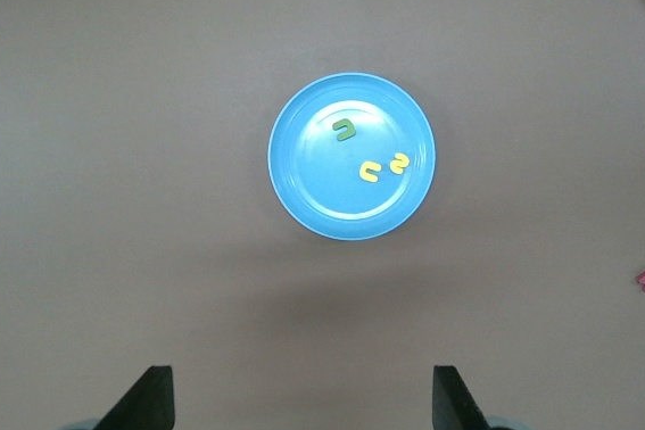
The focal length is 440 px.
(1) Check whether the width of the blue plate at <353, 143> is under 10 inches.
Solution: Yes.
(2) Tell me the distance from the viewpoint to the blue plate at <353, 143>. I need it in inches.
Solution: I'd estimate 21.0 inches.
